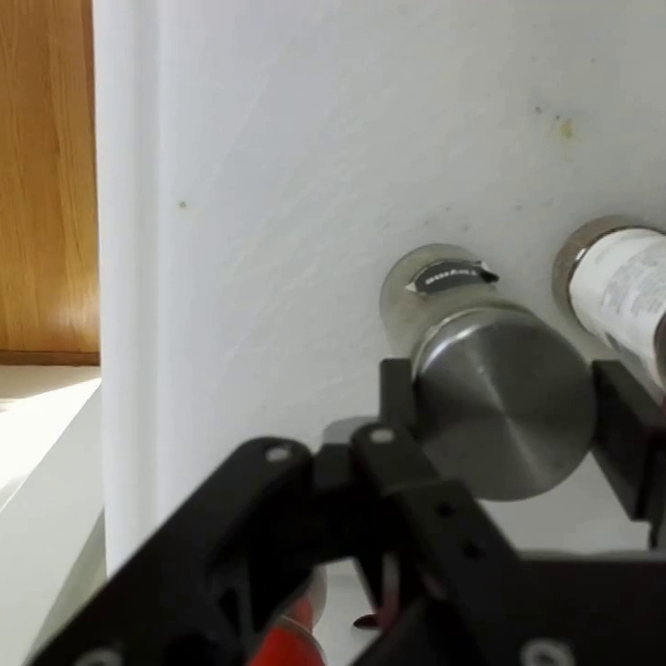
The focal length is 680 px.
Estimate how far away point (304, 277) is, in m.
0.248
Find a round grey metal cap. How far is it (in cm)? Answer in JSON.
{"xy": [505, 389], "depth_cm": 15.6}
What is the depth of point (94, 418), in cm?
77.8
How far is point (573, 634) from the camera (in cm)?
7.5
